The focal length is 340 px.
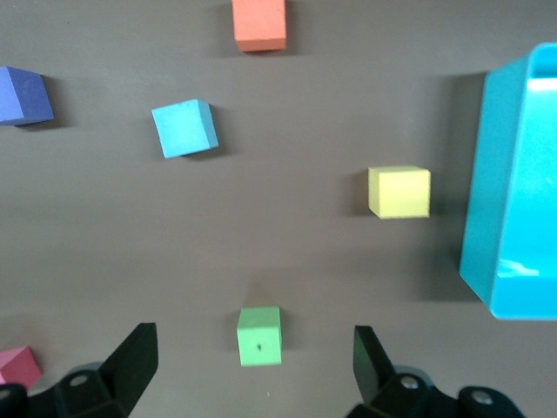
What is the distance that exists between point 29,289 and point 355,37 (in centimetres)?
62.7

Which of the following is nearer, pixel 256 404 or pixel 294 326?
pixel 294 326

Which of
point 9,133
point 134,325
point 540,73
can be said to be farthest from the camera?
point 134,325

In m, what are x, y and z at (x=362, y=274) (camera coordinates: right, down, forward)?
(0.127, 0.100, 0.523)

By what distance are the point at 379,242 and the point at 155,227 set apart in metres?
0.341

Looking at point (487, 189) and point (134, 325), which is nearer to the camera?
point (487, 189)

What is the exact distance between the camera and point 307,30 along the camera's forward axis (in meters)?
0.442

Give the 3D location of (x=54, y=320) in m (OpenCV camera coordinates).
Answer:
(-0.374, 0.181, 0.551)

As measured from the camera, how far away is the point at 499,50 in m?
0.444

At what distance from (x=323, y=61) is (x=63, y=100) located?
1.201 ft

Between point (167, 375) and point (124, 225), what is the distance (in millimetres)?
271

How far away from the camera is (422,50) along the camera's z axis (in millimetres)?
446

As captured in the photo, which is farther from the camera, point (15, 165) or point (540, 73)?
point (15, 165)

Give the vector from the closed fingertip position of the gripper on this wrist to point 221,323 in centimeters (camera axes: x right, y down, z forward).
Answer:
(-8.6, 12.5, 38.4)

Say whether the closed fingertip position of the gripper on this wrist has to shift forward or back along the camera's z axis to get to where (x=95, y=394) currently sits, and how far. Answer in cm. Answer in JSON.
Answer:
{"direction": "back", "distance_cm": 6.5}

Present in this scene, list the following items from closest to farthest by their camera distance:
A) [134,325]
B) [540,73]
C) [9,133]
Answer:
[540,73], [9,133], [134,325]

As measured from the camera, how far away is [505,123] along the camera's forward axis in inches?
15.88

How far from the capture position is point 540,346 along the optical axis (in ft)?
1.798

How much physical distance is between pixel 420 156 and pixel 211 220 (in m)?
0.318

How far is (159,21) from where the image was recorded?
44.3cm

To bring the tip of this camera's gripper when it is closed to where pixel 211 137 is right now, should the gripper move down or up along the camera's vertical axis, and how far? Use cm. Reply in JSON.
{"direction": "up", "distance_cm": 15.7}

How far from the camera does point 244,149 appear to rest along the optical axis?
0.481 m

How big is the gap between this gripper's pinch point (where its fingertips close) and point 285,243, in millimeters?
350

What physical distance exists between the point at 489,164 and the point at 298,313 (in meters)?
0.348

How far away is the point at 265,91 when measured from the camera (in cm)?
46.2

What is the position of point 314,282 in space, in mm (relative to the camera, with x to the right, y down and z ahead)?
(53, 113, 528)

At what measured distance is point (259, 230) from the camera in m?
0.509
